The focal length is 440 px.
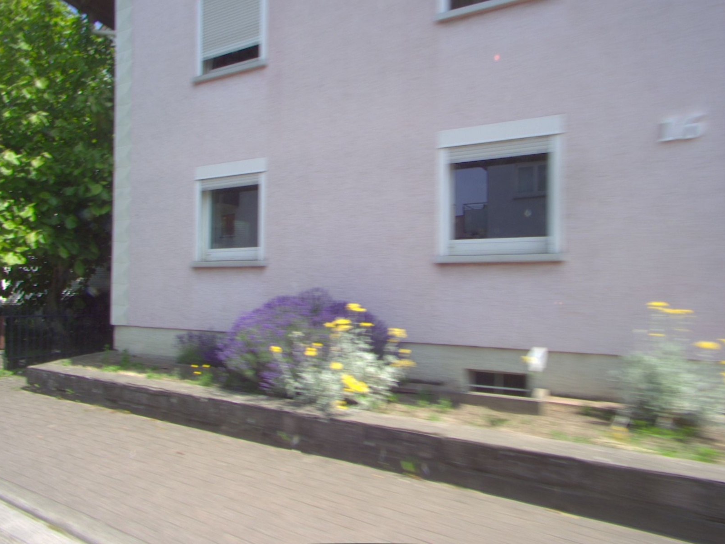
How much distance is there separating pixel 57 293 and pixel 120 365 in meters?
4.42

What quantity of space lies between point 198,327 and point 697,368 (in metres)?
5.99

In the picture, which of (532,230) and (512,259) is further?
(532,230)

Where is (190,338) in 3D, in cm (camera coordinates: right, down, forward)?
(-229, 85, 591)

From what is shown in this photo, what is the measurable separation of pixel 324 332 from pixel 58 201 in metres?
5.94

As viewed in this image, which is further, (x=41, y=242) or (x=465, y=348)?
(x=41, y=242)

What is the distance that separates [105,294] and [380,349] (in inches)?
467

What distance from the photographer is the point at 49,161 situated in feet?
22.5

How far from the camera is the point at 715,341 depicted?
156 inches

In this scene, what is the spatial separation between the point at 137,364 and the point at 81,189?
3088mm

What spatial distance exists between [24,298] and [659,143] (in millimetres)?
17173

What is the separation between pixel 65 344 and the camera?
9184 millimetres

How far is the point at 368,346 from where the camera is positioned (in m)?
4.39

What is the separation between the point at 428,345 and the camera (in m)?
5.07

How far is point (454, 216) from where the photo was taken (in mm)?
5058

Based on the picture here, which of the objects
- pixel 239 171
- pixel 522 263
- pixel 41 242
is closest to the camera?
pixel 522 263

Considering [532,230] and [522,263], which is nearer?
[522,263]

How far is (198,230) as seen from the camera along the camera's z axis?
6.63 meters

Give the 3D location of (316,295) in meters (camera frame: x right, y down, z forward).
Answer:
(-0.57, 0.29, 5.62)

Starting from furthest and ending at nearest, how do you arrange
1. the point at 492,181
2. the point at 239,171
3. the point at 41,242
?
the point at 492,181 > the point at 41,242 > the point at 239,171

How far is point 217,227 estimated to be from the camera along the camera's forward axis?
7.02 meters

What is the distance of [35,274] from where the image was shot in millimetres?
12780

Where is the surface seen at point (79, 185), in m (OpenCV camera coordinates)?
(-5.35, -1.57, 8.43)
